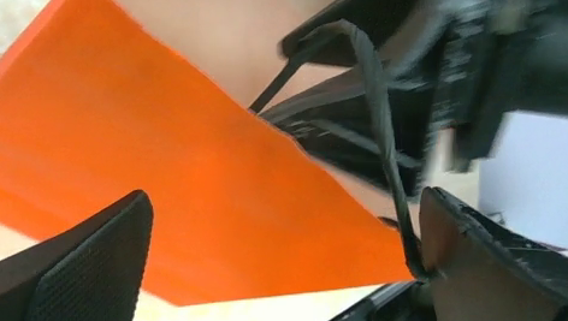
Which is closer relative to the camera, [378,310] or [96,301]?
[96,301]

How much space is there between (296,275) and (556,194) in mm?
671

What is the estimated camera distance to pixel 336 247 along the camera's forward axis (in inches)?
9.93

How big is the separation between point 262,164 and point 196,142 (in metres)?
0.030

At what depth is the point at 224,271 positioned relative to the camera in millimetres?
325

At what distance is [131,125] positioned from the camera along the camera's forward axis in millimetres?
224

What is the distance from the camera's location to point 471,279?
107 millimetres

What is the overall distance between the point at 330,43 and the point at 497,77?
4.15 inches

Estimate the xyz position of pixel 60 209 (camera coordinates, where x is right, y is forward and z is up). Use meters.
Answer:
(-0.136, 0.317, -0.030)

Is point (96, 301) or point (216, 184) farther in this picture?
point (216, 184)

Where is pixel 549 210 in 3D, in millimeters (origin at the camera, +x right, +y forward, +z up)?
(421, 826, -80)

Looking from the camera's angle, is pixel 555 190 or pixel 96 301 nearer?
pixel 96 301

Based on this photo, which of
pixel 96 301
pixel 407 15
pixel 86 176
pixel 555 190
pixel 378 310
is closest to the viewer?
pixel 96 301

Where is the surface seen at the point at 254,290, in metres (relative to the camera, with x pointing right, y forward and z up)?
(-0.019, 0.332, -0.081)

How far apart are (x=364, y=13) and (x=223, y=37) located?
9.8 centimetres

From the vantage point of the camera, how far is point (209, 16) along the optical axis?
292 millimetres

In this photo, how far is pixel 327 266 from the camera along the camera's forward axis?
269 millimetres

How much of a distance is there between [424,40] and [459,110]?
0.036m

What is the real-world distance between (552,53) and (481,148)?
0.140ft

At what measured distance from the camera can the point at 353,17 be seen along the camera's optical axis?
0.788 feet

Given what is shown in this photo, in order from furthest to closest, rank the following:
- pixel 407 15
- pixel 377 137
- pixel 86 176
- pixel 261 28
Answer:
pixel 261 28 > pixel 86 176 > pixel 407 15 > pixel 377 137

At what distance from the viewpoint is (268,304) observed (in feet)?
1.643

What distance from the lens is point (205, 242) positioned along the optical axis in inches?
11.76
